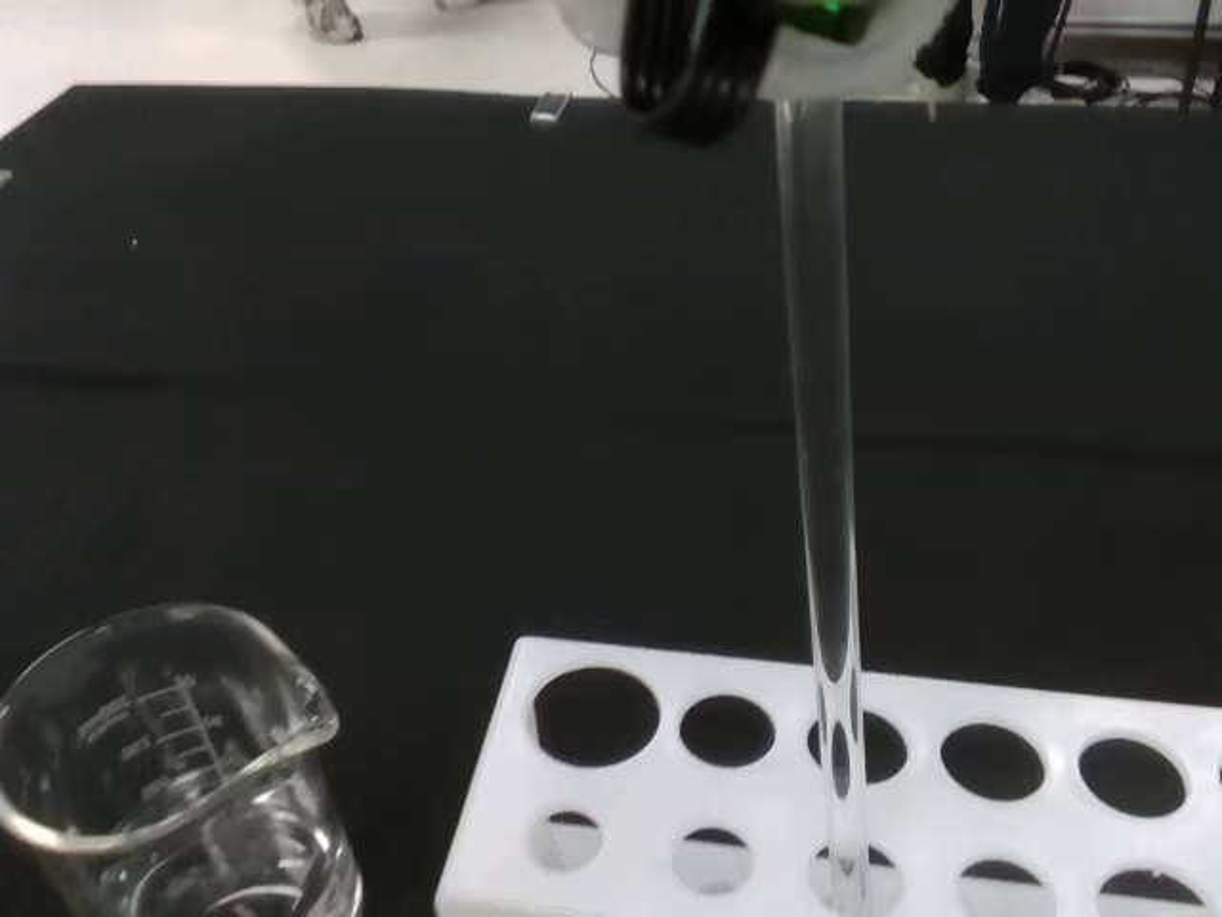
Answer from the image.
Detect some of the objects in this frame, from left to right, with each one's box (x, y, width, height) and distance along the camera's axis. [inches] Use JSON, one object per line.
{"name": "clear glass beaker", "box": [0, 606, 361, 311], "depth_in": 12.1}
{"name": "white test tube rack", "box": [435, 638, 787, 279], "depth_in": 9.5}

